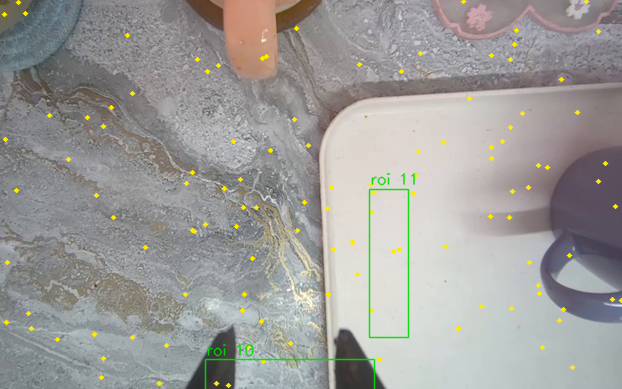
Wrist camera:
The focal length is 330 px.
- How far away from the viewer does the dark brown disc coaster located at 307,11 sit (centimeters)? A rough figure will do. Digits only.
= 19
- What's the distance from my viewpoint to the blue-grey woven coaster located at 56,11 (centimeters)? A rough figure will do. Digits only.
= 18
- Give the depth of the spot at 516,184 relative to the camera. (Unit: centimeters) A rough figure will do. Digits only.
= 23
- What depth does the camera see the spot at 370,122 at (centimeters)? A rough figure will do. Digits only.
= 22
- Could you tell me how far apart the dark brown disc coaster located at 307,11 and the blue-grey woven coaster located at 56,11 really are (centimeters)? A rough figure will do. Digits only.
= 16
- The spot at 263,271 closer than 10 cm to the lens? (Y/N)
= N
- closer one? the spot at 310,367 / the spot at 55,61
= spot at 55,61
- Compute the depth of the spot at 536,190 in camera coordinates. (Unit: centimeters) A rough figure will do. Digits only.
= 23
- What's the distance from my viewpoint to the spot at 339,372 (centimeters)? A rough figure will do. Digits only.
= 9
